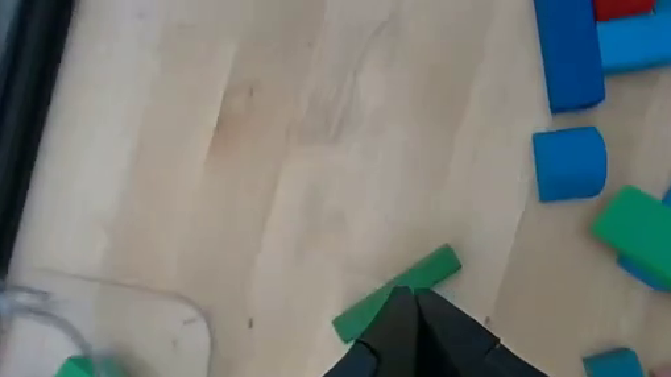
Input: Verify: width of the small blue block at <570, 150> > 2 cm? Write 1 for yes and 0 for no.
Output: 1
